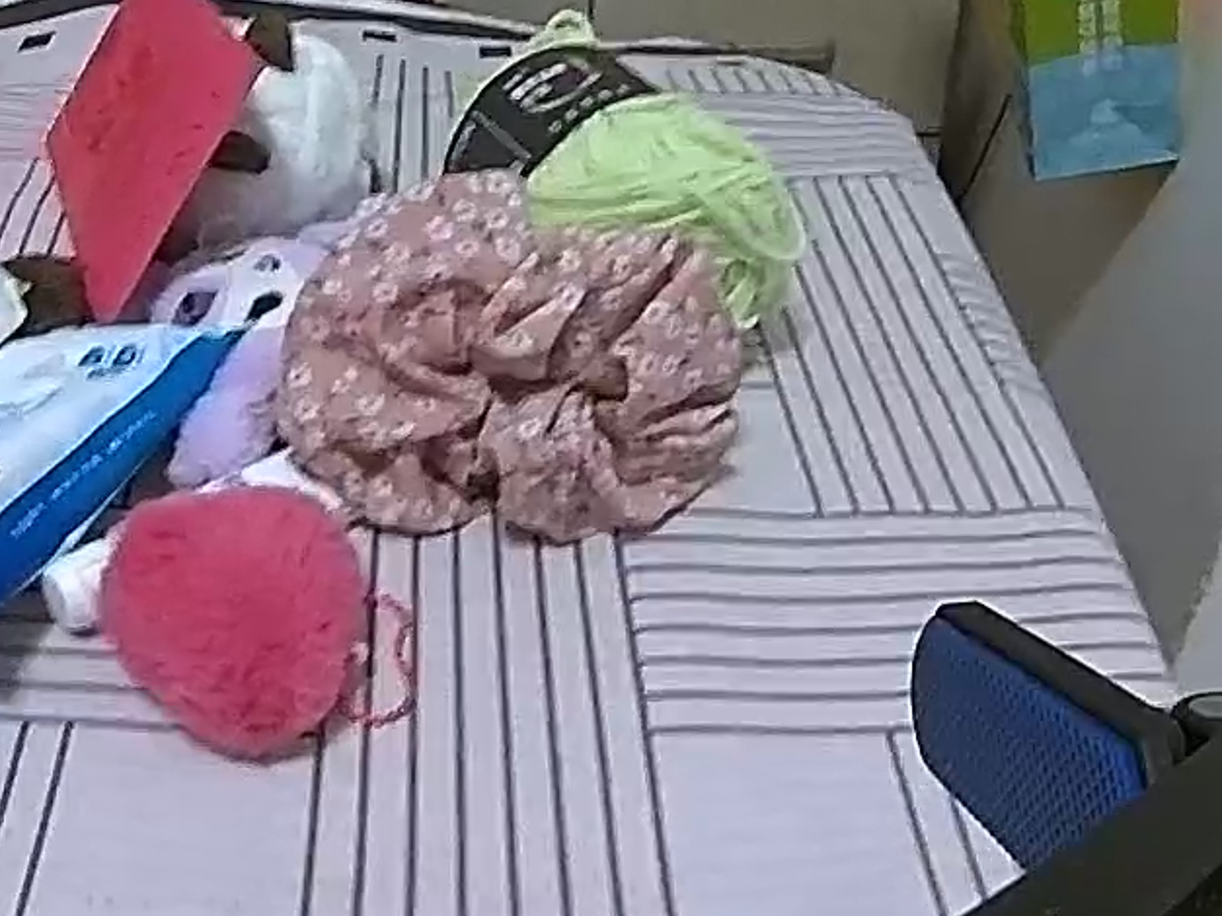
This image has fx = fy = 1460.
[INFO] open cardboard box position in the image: open cardboard box not found
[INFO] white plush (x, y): [306, 125]
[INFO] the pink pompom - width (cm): 6
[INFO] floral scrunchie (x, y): [521, 369]
